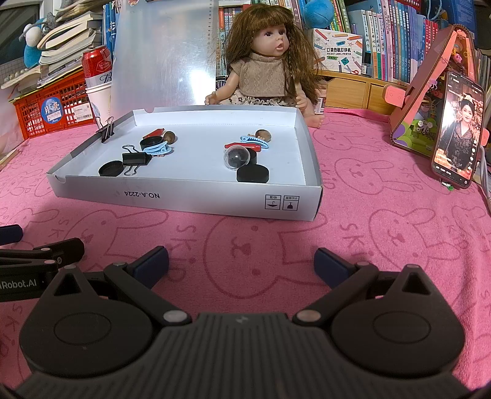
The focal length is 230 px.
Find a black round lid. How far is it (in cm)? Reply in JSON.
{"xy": [249, 173], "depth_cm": 23.4}
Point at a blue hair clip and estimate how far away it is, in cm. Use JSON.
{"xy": [244, 139], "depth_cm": 29.3}
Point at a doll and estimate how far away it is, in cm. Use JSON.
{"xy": [270, 56], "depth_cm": 34.6}
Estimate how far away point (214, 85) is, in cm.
39.9
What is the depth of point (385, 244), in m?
0.163
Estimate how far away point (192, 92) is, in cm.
40.2
